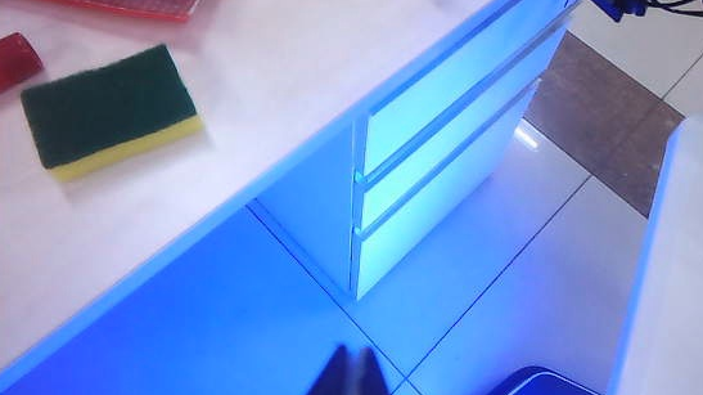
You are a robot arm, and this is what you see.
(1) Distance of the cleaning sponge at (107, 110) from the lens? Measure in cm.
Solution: 41.0 cm.
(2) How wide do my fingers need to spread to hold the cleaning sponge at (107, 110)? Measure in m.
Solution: 0.070 m.
